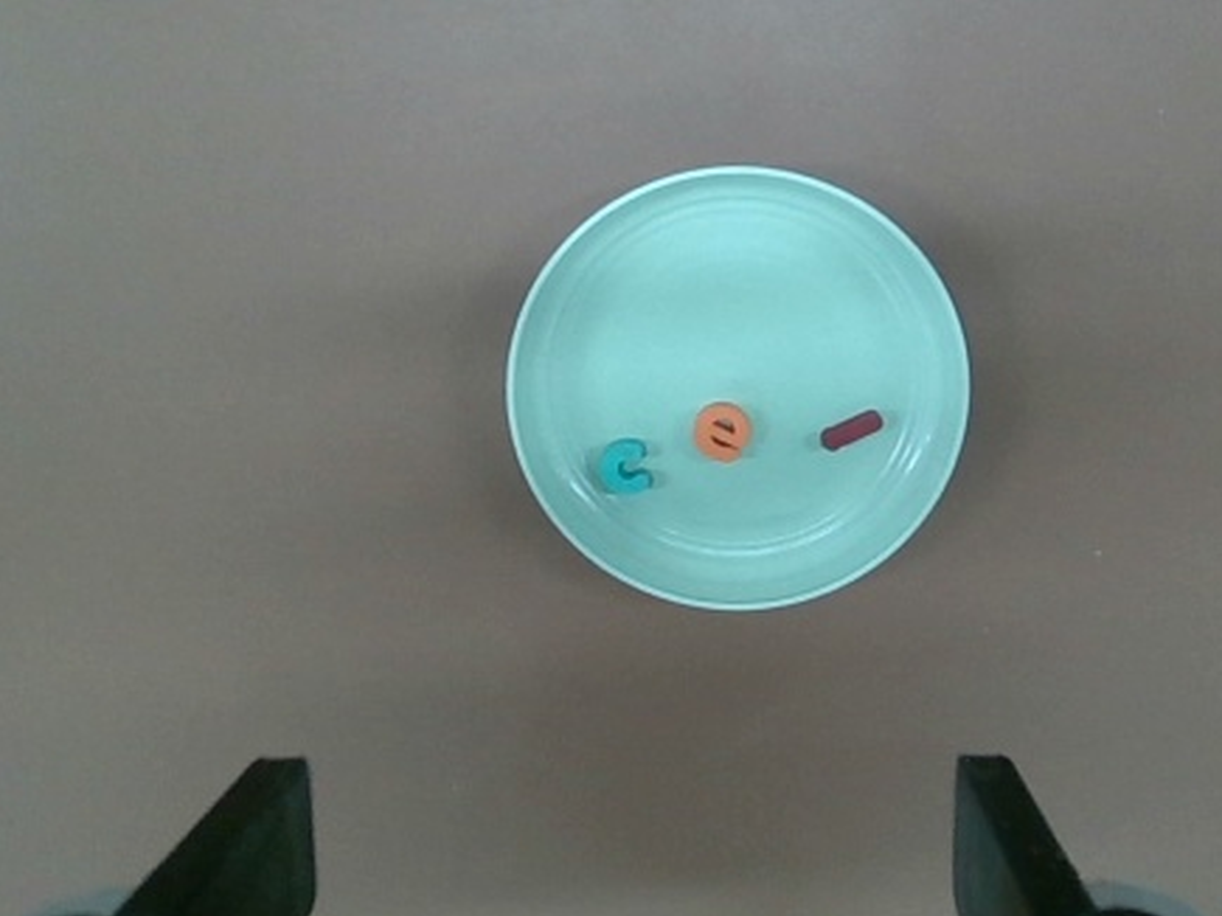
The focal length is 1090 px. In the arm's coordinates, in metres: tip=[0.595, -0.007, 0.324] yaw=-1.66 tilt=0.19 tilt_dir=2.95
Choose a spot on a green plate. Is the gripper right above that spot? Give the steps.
Green plate: at (762, 293)
Going straight down, the gripper lands at: (695, 305)
Gap right in the image: about 0.029 m
Gap up in the image: about 0.005 m
Image right, in the arm's axes = (cos(yaw), sin(yaw)) = (cos(-1.66), sin(-1.66)) = (-0.089, -0.996)
Image up, in the arm's axes = (-sin(yaw), cos(yaw)) = (0.996, -0.089)
Move = gap right * image right + gap up * image up = 0.029 * (-0.089, -0.996) + 0.005 * (0.996, -0.089) = (0.002, -0.029) m
Target = tip + move = (0.595, -0.007) + (0.002, -0.029) = (0.597, -0.036) m
Length of the move = sqrt(0.002^2 + (-0.029)^2) = 0.029 m
Lined up (within 0.02 m)? 0.029 >= 0.02, so no
